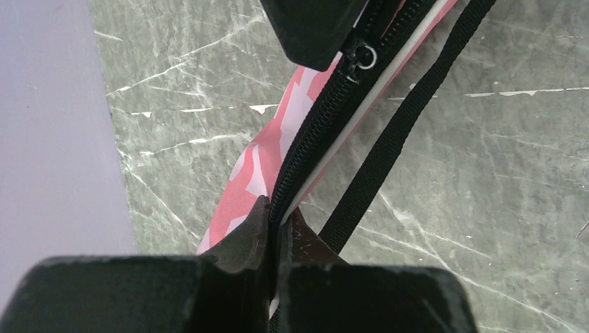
From where the picture was taken, the point at (21, 227) is about 38.8 cm away.
Going straight from the point at (300, 243) to the point at (469, 241) covers 24.3 cm.
Relative to the camera, the point at (451, 44) sits at a depth of 24.1 cm.
Of the point at (390, 209) and the point at (545, 198), the camera is closer to the point at (545, 198).
The photo places the point at (175, 153) at a depth of 42.2 cm.
